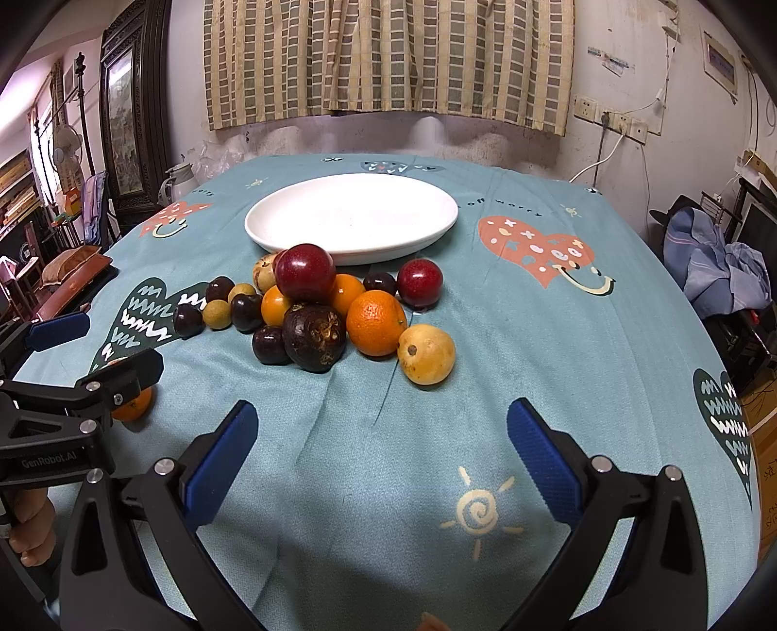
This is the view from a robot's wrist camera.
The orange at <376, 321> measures 3.8 cm across.
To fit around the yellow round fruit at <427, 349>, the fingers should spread 3.6 cm.
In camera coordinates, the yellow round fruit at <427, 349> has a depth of 17.6 cm.
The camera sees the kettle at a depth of 80.2 cm.
